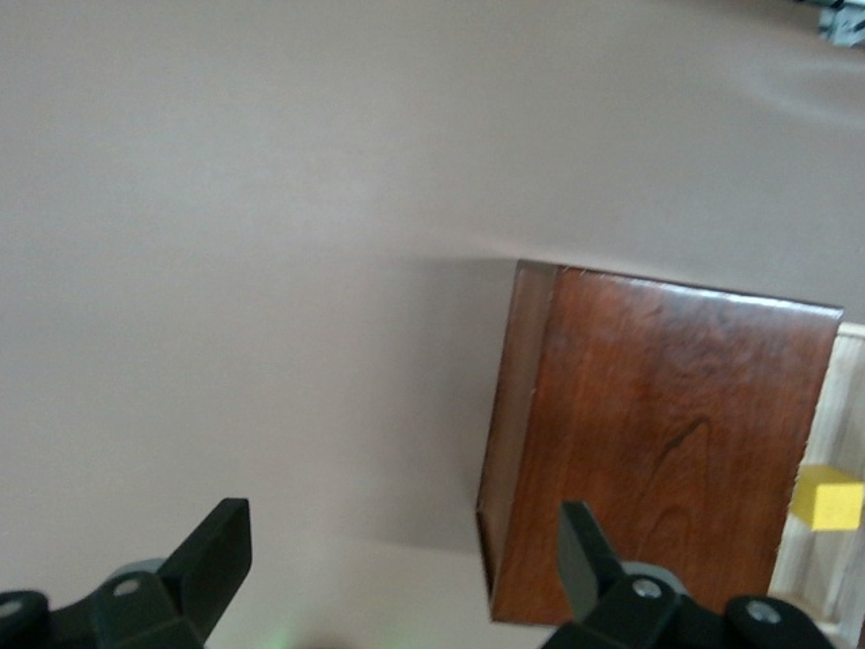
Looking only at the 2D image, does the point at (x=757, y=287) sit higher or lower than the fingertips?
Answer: In the 2D image, the point at (x=757, y=287) appears higher than the fingertips.
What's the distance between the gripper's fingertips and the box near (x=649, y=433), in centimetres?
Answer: Around 36.6 centimeters, I'd say.
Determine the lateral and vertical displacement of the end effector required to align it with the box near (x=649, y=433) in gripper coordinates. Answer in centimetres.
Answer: The gripper should go 20.1 centimeters to the right and 5.7 centimeters down.
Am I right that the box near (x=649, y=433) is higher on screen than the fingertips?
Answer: Yes.
